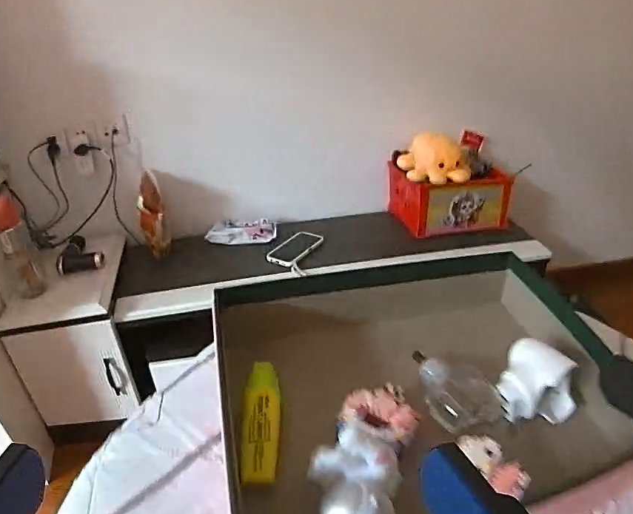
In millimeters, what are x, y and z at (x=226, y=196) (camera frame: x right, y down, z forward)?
(-250, -175, 1275)

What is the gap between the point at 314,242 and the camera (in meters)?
1.213

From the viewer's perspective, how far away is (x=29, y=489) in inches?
3.09

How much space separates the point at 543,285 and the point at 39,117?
1203 millimetres

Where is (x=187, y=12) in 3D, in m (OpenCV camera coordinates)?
(-0.296, -0.642, 1.023)

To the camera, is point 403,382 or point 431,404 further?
point 403,382

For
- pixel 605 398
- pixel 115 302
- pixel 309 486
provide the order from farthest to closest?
pixel 115 302
pixel 605 398
pixel 309 486

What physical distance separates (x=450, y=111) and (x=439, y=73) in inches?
4.87

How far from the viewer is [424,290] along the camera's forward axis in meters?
0.400

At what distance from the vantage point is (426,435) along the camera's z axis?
0.942 feet

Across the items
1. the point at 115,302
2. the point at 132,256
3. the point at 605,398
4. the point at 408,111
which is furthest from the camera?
the point at 408,111

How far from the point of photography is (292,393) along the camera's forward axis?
0.326 metres

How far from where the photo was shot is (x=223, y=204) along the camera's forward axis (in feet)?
4.204

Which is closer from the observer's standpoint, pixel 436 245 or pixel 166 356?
pixel 166 356

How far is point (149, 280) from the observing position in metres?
1.075

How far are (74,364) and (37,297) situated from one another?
19.1 centimetres

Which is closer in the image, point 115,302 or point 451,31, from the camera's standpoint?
point 115,302

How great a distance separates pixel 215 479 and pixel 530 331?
29.7 centimetres

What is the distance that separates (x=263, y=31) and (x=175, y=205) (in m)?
0.550

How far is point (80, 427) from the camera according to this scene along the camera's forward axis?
3.447ft

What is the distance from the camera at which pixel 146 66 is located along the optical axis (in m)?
1.055

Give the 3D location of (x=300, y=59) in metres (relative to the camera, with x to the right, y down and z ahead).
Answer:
(-0.023, -0.535, 1.156)

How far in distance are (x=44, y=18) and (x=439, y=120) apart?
1.150m
